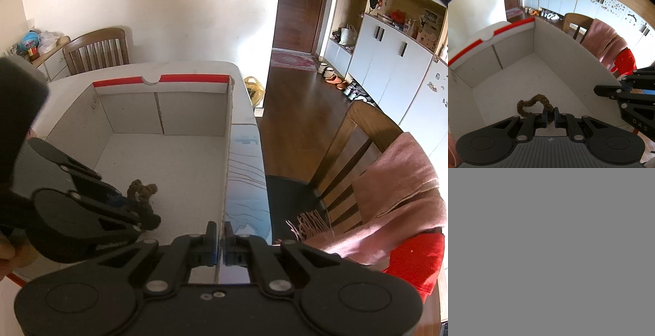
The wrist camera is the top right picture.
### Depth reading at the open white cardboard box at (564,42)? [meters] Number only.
0.154

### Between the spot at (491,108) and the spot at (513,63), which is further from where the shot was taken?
spot at (513,63)

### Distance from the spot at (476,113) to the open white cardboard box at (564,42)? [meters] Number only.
0.224

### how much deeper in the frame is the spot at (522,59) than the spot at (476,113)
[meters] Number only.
0.092

